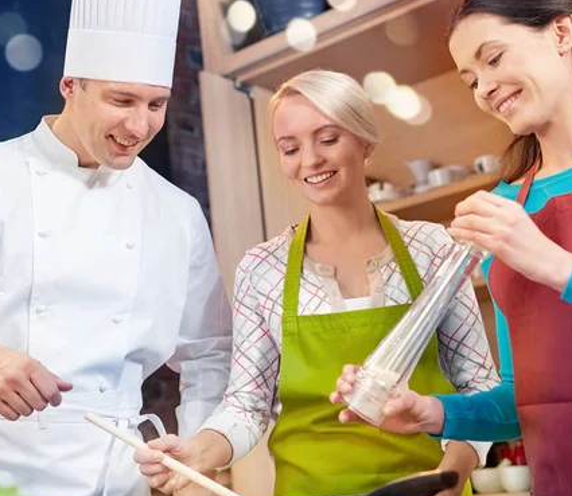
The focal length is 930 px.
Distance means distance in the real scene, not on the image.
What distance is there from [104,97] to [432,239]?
2.24 feet

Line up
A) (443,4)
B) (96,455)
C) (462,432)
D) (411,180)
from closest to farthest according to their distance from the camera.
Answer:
(462,432) → (96,455) → (443,4) → (411,180)

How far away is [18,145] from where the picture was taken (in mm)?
1888

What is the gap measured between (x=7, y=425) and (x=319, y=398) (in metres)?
0.55

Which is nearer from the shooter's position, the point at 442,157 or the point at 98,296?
the point at 98,296

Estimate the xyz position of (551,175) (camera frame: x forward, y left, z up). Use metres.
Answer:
(1.46, -0.42, 0.11)

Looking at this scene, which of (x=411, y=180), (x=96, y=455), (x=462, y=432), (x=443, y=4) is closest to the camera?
(x=462, y=432)

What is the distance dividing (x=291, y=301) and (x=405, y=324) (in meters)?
0.48

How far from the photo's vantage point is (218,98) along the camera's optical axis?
3.14 meters

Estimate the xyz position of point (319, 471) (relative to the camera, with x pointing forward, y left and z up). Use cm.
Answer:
(164, -6, -39)

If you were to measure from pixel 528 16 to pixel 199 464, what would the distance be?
0.86 m

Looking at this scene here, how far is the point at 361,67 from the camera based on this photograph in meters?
3.13

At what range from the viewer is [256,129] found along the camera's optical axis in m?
3.24

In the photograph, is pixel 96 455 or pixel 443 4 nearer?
pixel 96 455

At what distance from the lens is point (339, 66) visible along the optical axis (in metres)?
3.13

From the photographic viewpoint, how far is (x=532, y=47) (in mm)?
1395

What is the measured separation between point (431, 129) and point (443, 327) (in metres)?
1.59

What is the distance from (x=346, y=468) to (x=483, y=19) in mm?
787

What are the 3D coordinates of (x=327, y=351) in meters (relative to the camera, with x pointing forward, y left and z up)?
(1.69, -0.07, -0.19)

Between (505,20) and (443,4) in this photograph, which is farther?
(443,4)

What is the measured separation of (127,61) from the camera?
1.80 m

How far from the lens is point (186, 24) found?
3.98m

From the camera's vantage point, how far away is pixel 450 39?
4.91ft
